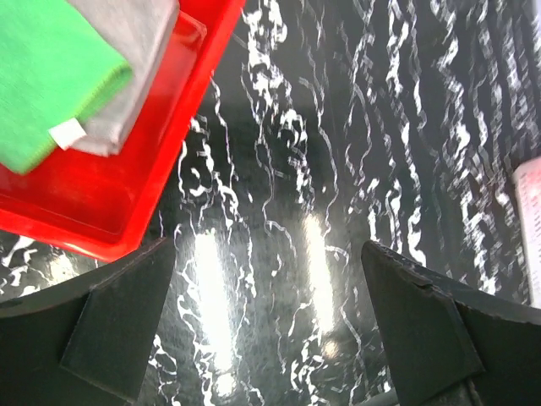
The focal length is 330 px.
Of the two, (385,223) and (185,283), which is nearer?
(185,283)

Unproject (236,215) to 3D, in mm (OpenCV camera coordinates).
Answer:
(-41, 11, 384)

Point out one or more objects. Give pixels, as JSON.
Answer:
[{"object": "red tray", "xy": [127, 211]}]

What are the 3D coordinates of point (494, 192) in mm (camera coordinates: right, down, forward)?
(384, -24, 563)

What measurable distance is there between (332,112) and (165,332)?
33.9 cm

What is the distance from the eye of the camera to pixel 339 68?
1.483 feet

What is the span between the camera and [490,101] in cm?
57.3

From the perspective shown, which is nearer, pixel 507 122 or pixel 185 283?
pixel 185 283

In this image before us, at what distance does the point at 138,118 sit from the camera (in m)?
0.343

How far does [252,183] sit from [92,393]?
0.318 meters

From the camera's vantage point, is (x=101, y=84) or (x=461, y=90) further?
(x=461, y=90)

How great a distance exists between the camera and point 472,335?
0.068m

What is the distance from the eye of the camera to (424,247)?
49.4cm

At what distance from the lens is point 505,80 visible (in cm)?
59.2

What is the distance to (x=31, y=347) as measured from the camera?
0.063 metres

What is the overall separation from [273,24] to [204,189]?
229mm

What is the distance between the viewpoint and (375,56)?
0.478 metres

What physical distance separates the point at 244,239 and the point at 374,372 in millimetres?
261
